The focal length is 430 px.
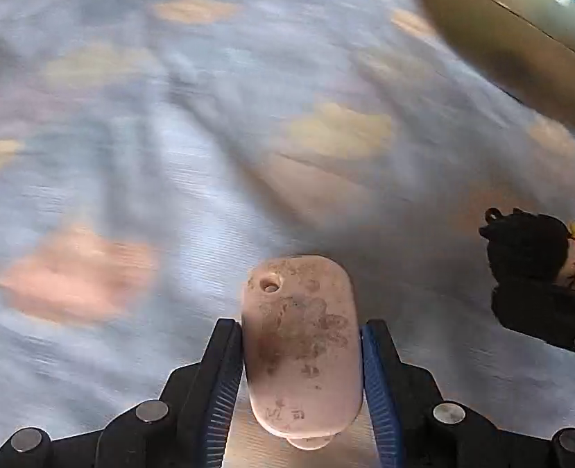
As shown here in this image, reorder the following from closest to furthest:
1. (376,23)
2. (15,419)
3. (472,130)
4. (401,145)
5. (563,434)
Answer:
(563,434) < (15,419) < (401,145) < (472,130) < (376,23)

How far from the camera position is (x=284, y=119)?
20.3 centimetres

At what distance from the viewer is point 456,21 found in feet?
0.750

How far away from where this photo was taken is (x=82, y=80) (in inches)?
7.59

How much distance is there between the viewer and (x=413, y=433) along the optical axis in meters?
0.073

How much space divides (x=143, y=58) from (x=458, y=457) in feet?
0.756

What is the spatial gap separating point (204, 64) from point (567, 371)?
0.236 m

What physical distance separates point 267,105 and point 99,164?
0.290 ft

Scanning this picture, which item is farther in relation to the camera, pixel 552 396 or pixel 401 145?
pixel 401 145

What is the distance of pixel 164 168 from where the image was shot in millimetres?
170

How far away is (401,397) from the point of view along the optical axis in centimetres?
8.3

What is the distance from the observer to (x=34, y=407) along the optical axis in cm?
10.6

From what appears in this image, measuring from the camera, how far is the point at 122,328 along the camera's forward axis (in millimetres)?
129

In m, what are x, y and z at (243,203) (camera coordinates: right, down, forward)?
(-0.017, -0.012, 0.166)

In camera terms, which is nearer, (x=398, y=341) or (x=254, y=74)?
(x=398, y=341)

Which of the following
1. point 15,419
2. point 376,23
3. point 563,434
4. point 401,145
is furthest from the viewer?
point 376,23

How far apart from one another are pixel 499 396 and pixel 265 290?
0.098 metres

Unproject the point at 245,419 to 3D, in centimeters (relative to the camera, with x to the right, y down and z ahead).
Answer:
(-1.3, 5.6, 12.0)

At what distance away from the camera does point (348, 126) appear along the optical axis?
20.9 centimetres

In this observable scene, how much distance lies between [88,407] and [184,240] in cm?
6.9

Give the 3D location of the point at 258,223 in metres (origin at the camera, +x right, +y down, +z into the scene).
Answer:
(-0.011, -0.004, 0.162)

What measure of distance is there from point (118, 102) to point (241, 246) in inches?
3.95
